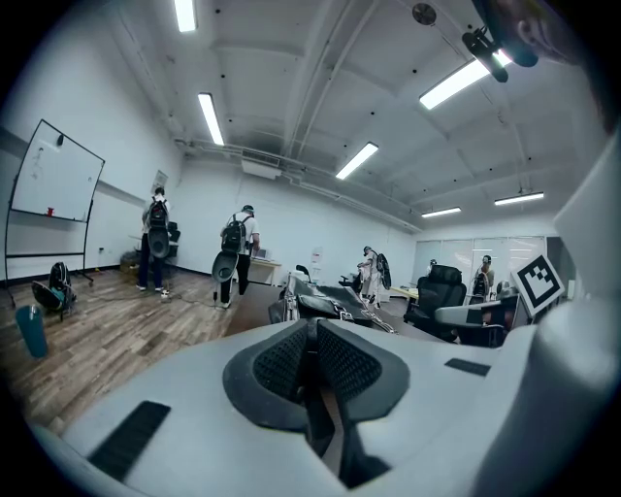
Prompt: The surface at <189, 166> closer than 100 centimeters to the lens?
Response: no

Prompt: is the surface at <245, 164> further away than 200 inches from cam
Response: no

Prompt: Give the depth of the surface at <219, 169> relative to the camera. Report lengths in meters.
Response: 3.32 meters

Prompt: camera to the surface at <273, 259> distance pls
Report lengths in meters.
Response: 3.72 meters

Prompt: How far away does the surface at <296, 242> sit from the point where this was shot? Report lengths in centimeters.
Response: 391 centimeters

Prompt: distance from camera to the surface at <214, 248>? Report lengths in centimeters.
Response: 330 centimeters

